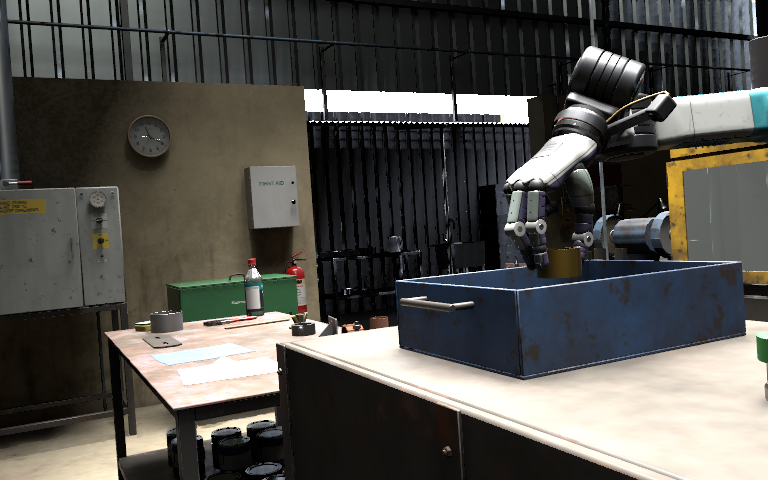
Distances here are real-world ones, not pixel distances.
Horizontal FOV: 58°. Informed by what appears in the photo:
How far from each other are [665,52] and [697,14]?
710 millimetres

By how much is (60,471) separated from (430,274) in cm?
709.6

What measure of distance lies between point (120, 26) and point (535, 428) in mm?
5093

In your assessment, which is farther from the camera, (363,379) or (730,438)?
(363,379)

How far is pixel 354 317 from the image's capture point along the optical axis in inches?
355.97

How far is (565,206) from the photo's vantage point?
6.56 meters

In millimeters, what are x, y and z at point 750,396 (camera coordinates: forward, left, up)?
(572, -304, -130)

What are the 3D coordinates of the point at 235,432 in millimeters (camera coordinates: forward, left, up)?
(2546, 548, -710)

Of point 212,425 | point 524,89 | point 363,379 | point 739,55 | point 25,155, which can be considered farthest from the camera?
point 739,55

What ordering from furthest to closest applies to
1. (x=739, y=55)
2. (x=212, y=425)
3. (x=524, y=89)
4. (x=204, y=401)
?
(x=739, y=55) → (x=524, y=89) → (x=212, y=425) → (x=204, y=401)

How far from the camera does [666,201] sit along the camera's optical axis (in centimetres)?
726.7

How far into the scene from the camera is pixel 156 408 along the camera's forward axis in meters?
4.79

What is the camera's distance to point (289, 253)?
5.37m

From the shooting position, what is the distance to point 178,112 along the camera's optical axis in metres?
5.00

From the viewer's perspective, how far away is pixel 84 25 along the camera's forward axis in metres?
4.53

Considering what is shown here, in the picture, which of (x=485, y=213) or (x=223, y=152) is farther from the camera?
(x=485, y=213)

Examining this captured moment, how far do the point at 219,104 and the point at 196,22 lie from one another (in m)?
0.65

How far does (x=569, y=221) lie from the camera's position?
658.1 cm

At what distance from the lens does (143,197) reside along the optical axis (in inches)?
192.23

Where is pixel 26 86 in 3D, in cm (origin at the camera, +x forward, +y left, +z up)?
(455.9, 236.3, 101.5)

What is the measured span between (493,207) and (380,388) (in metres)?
9.73

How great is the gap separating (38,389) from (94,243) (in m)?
1.23

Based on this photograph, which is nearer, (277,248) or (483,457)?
(483,457)
